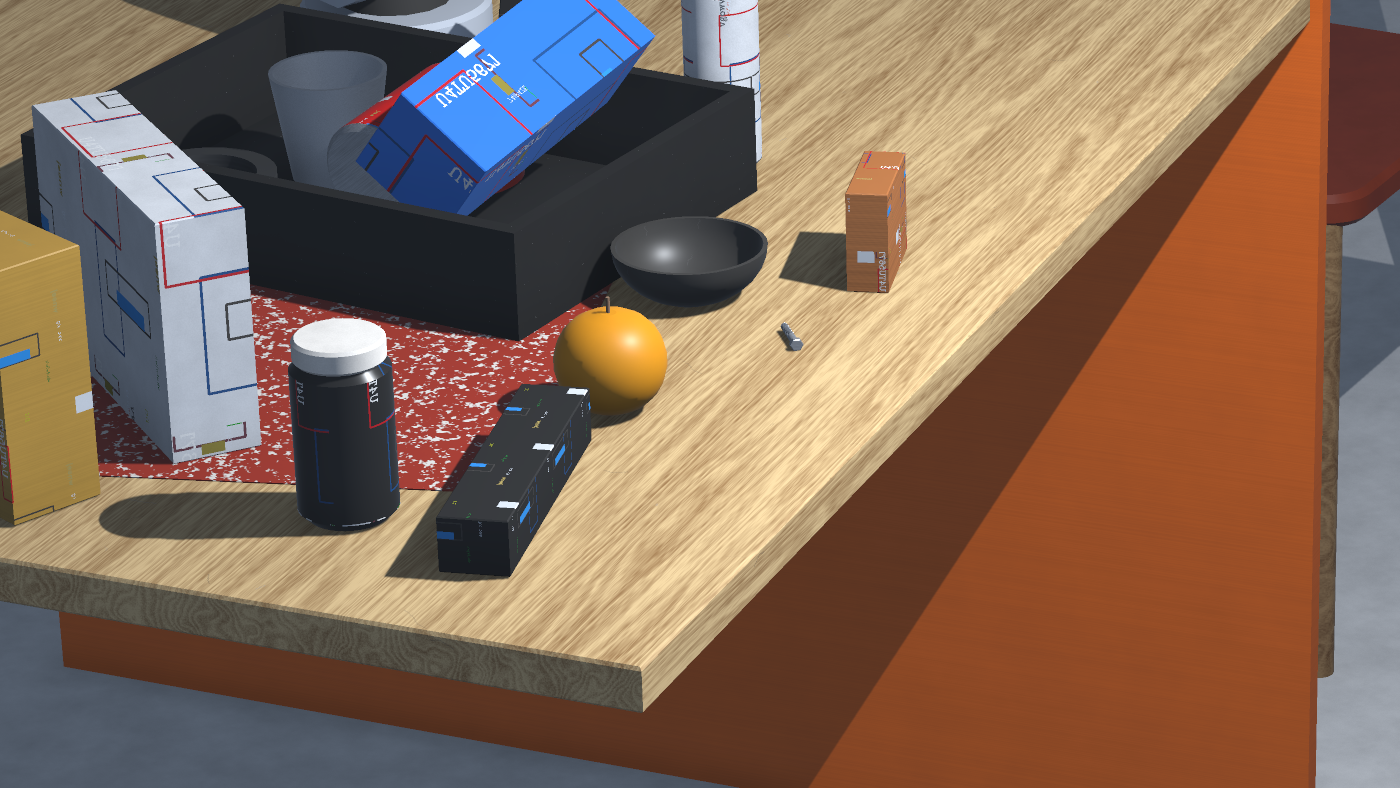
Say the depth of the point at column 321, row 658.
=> about 4.50 metres
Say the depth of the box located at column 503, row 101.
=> about 3.35 metres
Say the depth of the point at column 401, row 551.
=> about 3.00 metres
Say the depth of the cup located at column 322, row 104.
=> about 3.50 metres
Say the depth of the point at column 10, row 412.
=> about 3.02 metres
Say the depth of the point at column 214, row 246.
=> about 3.08 metres
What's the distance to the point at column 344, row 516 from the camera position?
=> about 3.01 metres
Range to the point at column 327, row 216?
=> about 3.33 metres
